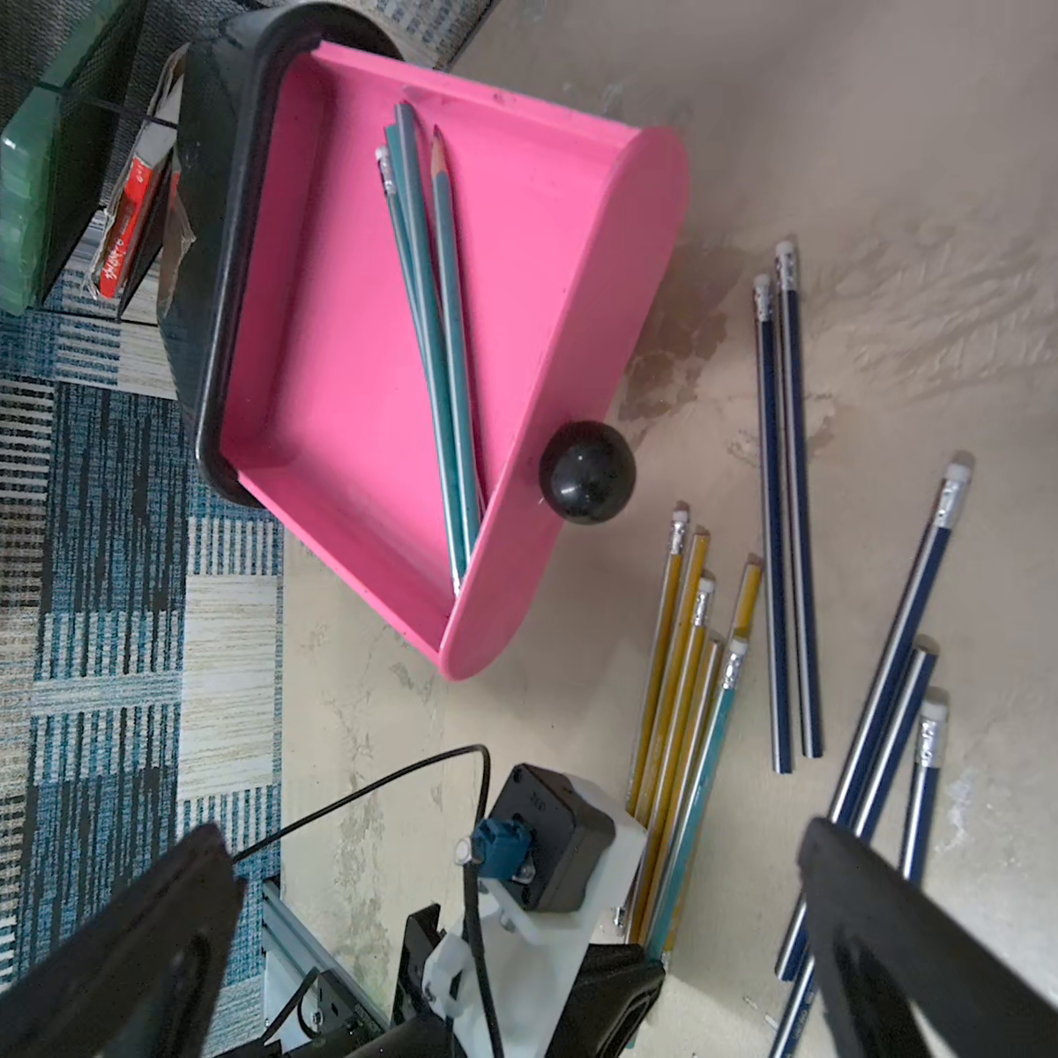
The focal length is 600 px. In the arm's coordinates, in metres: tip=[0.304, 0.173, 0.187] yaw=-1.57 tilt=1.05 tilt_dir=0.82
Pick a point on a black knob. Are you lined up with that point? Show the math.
Black knob: pixel (587, 472)
Spot straight below the gripper: (924, 746)
Gap right in the picture ≈ -0.046 m
Gap up in the picture ≈ 0.079 m
Picture right, in the arm's axes = (cos(yaw), sin(yaw)) = (cos(-1.57), sin(-1.57)) = (0.001, -1.000)
Picture up, in the arm's axes = (-sin(yaw), cos(yaw)) = (1.000, 0.001)
Move = gap right * picture right + gap up * picture up = -0.046 * (0.001, -1.000) + 0.079 * (1.000, 0.001) = (0.079, 0.046) m
New position = tip + move = (0.304, 0.173) + (0.079, 0.046) = (0.383, 0.219) m
Length of the move = sqrt(0.079^2 + 0.046^2) = 0.091 m
Lined up (within 0.02 m)? 0.091 >= 0.02, so no
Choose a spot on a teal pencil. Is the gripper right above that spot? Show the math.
Teal pencil: pixel (440, 160)
Spot straight below the gripper: (924, 746)
Gap right in the picture ≈ -0.099 m
Gap up in the picture ≈ 0.200 m
Picture right, in the arm's axes = (cos(yaw), sin(yaw)) = (cos(-1.57), sin(-1.57)) = (0.001, -1.000)
Picture up, in the arm's axes = (-sin(yaw), cos(yaw)) = (1.000, 0.001)
Move = gap right * picture right + gap up * picture up = -0.099 * (0.001, -1.000) + 0.200 * (1.000, 0.001) = (0.200, 0.099) m
New position = tip + move = (0.304, 0.173) + (0.200, 0.099) = (0.504, 0.272) m
Length of the move = sqrt(0.200^2 + 0.099^2) = 0.223 m
Lined up (within 0.02 m)? 0.223 >= 0.02, so no
